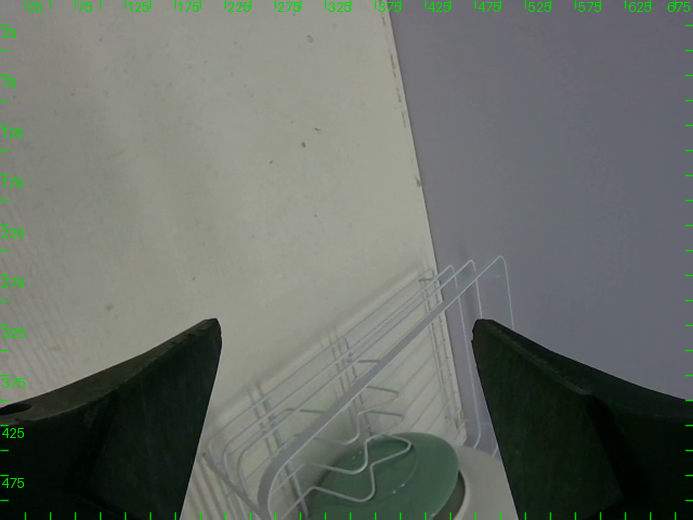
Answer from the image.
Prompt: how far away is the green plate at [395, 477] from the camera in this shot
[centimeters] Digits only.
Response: 37.6

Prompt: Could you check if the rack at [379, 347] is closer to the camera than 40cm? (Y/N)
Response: N

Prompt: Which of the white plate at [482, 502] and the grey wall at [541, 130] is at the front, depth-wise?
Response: white plate

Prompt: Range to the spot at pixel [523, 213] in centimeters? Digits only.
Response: 52.4

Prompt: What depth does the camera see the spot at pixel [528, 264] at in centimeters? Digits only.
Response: 54.3

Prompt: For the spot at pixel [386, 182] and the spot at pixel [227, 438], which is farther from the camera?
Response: spot at pixel [386, 182]

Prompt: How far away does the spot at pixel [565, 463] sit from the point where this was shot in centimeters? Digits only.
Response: 8.7

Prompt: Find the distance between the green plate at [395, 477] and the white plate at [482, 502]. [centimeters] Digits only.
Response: 7.5

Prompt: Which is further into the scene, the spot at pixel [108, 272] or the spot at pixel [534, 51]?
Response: spot at pixel [534, 51]

